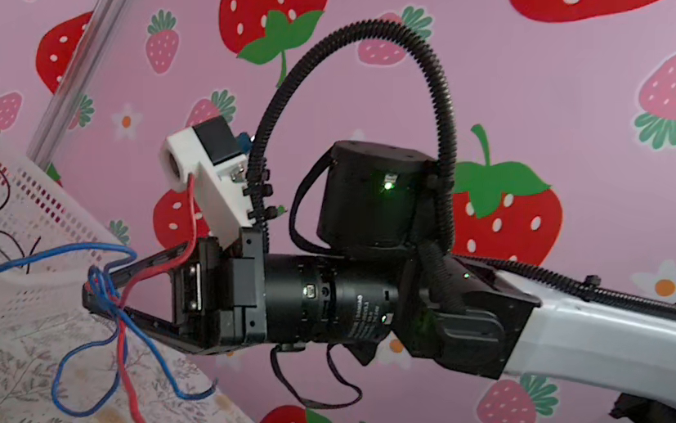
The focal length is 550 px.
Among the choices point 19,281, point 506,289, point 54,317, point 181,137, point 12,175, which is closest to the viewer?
point 181,137

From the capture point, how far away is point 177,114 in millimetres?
882

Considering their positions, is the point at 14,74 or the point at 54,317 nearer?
the point at 54,317

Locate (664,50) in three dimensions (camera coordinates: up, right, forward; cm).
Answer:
(16.0, 34.3, 75.8)

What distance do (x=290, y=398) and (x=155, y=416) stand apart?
26.2cm

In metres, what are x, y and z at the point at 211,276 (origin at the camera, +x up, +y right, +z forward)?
(-0.038, -0.079, 0.329)

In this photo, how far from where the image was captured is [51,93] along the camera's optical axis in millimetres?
888

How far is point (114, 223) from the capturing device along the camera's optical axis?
0.901 m

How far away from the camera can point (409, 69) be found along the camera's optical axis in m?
0.810

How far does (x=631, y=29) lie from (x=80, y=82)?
2.541ft

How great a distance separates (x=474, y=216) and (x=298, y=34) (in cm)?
34.3

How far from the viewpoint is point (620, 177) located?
0.763 metres

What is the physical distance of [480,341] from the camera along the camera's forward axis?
1.258ft

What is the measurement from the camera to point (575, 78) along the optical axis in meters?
0.773

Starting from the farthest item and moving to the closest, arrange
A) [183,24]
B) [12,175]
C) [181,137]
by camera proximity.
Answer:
[183,24], [12,175], [181,137]

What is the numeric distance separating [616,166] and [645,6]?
16.6 cm

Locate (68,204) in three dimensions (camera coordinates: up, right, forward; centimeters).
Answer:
(1.2, -36.9, 69.4)

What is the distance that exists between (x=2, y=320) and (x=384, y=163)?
1.395 ft

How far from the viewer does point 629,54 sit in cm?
76.4

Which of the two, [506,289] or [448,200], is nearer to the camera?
[448,200]

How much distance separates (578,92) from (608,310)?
395 millimetres

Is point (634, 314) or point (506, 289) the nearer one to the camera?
point (506, 289)

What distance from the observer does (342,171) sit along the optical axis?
0.363m
